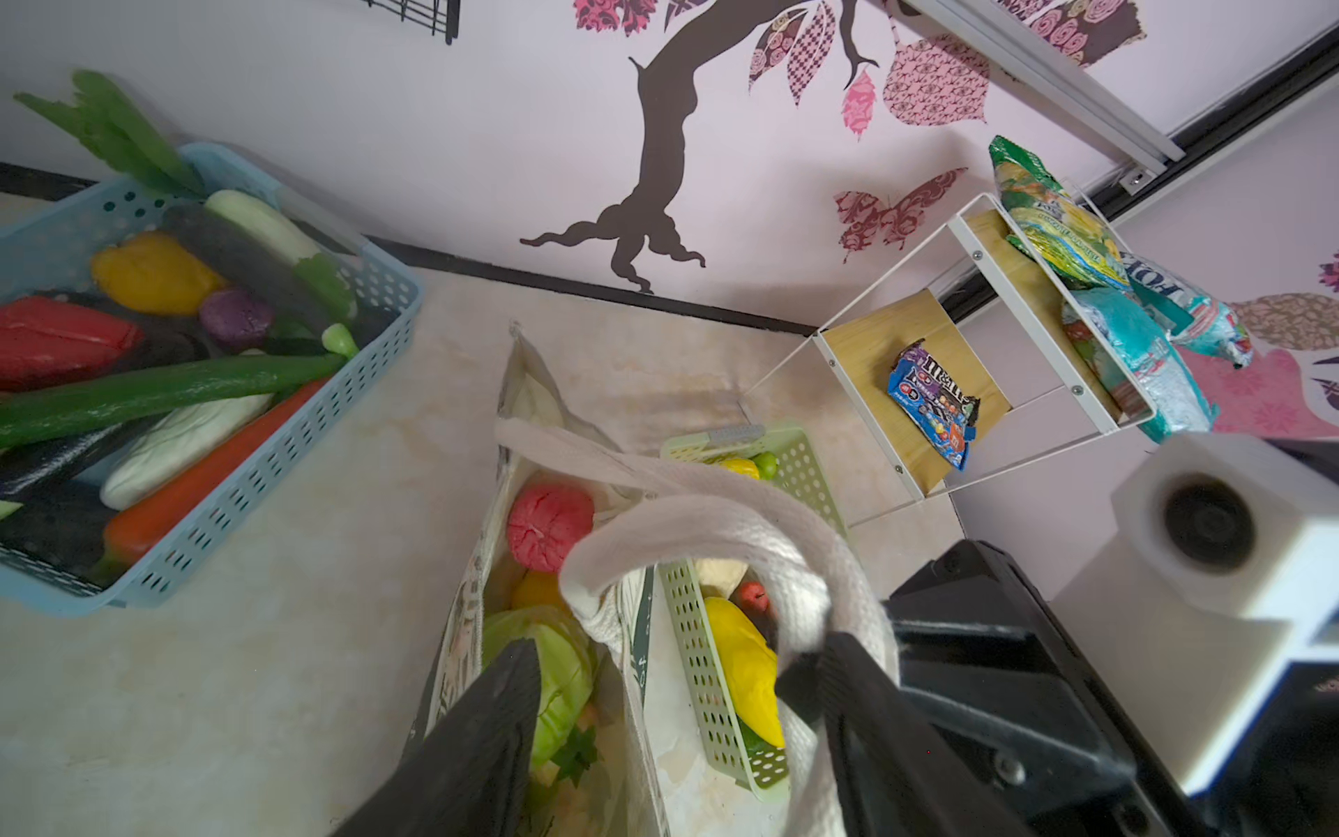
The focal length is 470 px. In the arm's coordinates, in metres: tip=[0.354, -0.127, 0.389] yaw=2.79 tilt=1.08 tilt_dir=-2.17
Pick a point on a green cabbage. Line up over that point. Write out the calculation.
Green cabbage: at (541, 623)
Going straight down, the gripper lands at: (480, 706)
Offset right in the picture ≈ 0.005 m
Offset up in the picture ≈ 0.032 m
Picture right, in the arm's axes = (cos(yaw), sin(yaw)) = (cos(2.79), sin(2.79)) = (-0.939, 0.344)
Picture up, in the arm's axes = (-sin(yaw), cos(yaw)) = (-0.344, -0.939)
Move = offset right × picture right + offset up × picture up = 0.005 × (-0.939, 0.344) + 0.032 × (-0.344, -0.939) = (-0.016, -0.028) m
New position = tip + move = (0.354, -0.127) + (-0.016, -0.028) = (0.338, -0.155) m
Distance to move = √((-0.016)² + (-0.028)²) = 0.032 m
Lined up to begin with (within 0.02 m)? 0.032 ≥ 0.02, so no
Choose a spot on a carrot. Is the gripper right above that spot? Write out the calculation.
Carrot: at (146, 521)
Going straight down, the gripper lands at: (480, 706)
Offset right in the picture ≈ -0.224 m
Offset up in the picture ≈ 0.091 m
Picture right, in the arm's axes = (cos(yaw), sin(yaw)) = (cos(2.79), sin(2.79)) = (-0.939, 0.344)
Picture up, in the arm's axes = (-sin(yaw), cos(yaw)) = (-0.344, -0.939)
Move = offset right × picture right + offset up × picture up = -0.224 × (-0.939, 0.344) + 0.091 × (-0.344, -0.939) = (0.179, -0.163) m
New position = tip + move = (0.354, -0.127) + (0.179, -0.163) = (0.533, -0.290) m
Distance to move = √(0.179² + (-0.163)²) = 0.242 m
Lined up (within 0.02 m)? 0.242 ≥ 0.02, so no
